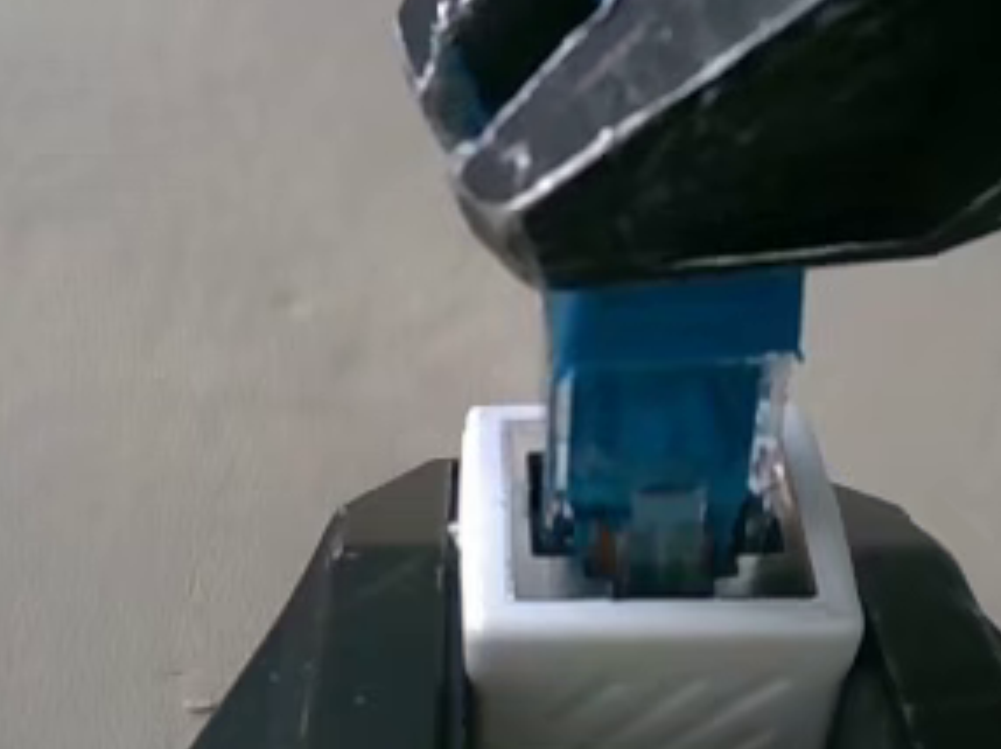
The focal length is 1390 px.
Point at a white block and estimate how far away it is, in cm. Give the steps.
Pixel: (649, 729)
Edges: (474, 687), (838, 687)
Apparent span = 838 - 474 = 364 px
Actual span ~ 1.9 cm
Distance from the camera = focal length * actual span / apparent span = 1390 * 1.9 / 364 = 7.3 cm
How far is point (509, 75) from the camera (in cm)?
6.5
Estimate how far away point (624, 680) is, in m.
0.07
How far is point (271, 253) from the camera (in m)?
0.12
